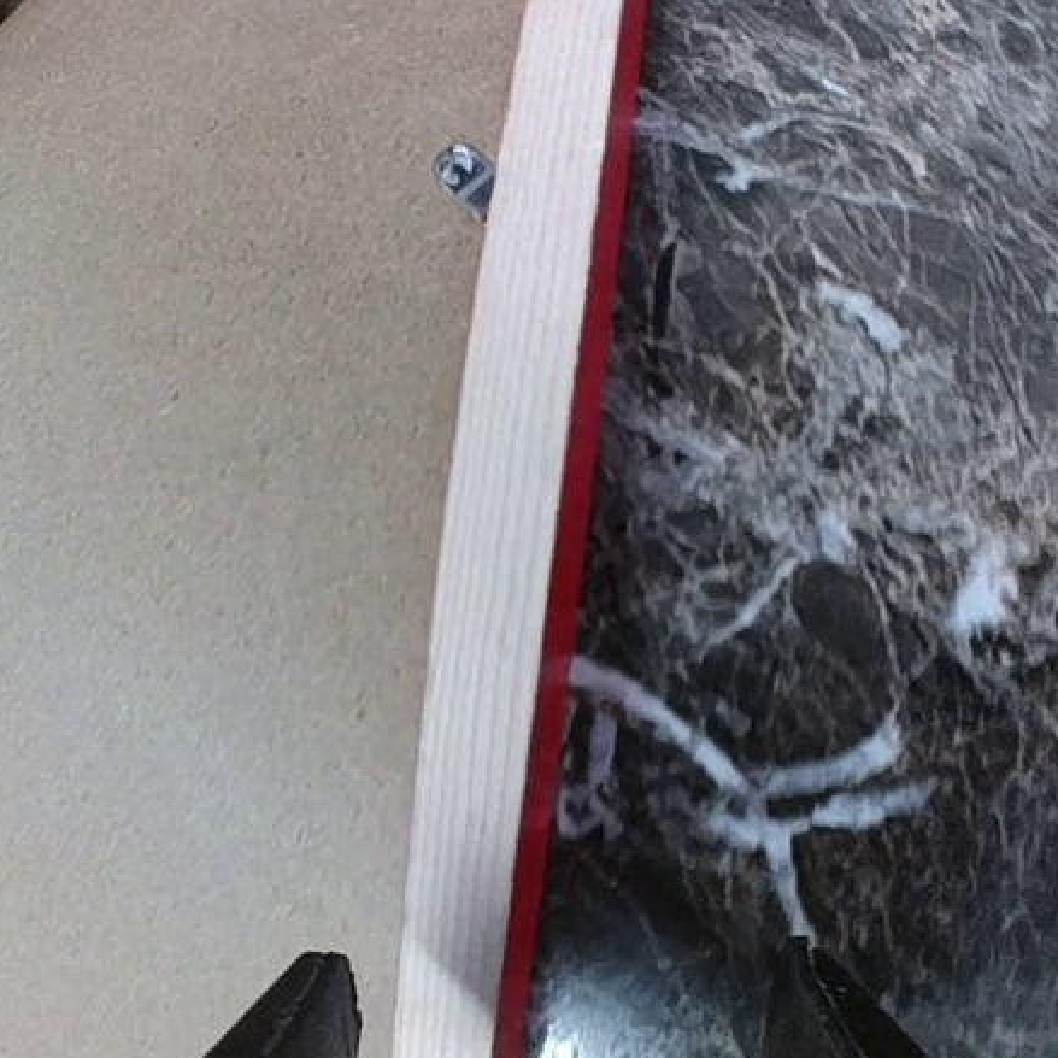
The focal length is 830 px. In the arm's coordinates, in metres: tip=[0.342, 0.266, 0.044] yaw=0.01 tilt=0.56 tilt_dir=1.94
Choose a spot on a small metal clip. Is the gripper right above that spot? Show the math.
Small metal clip: pixel (466, 169)
Where the gripper would land: (605, 916)
Error right in the picture ≈ -0.020 m
Error up in the picture ≈ 0.122 m
Picture right, in the arm's axes = (cos(yaw), sin(yaw)) = (cos(0.01), sin(0.01)) = (1.000, 0.010)
Picture up, in the arm's axes = (-sin(yaw), cos(yaw)) = (-0.010, 1.000)
Move = error right · picture right + error up · picture up = -0.020 · (1.000, 0.010) + 0.122 · (-0.010, 1.000) = (-0.021, 0.122) m
Target = tip + move = (0.342, 0.266) + (-0.021, 0.122) = (0.321, 0.388) m
Distance to move = √((-0.021)² + 0.122²) = 0.124 m
Lined up (within 0.02 m)? 0.124 ≥ 0.02, so no
